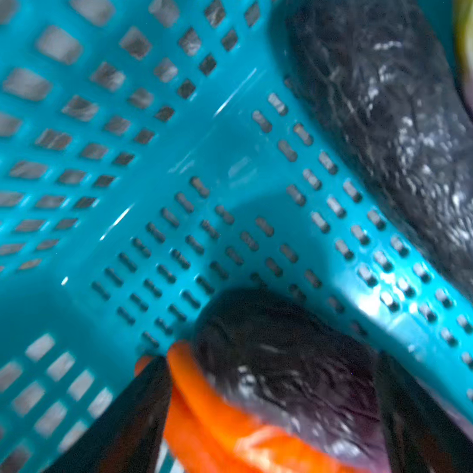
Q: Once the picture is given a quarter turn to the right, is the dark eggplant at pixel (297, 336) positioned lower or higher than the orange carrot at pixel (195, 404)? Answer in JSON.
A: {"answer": "lower"}
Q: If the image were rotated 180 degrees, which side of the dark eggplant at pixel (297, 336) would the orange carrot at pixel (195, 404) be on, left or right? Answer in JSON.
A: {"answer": "right"}
